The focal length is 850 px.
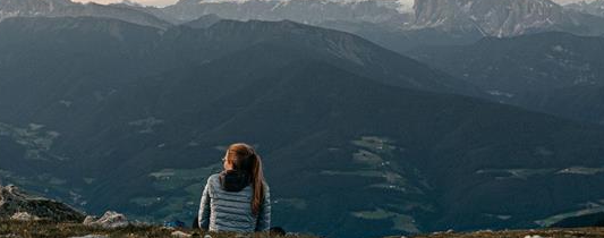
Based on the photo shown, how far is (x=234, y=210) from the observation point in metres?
24.3

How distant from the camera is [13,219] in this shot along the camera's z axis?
3132 centimetres

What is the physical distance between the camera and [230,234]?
24351 millimetres

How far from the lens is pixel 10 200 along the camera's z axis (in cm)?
3840

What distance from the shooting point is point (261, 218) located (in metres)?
24.8

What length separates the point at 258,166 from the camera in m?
23.3

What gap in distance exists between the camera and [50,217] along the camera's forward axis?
36395 millimetres

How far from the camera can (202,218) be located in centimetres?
2568

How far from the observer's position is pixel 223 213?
2444cm
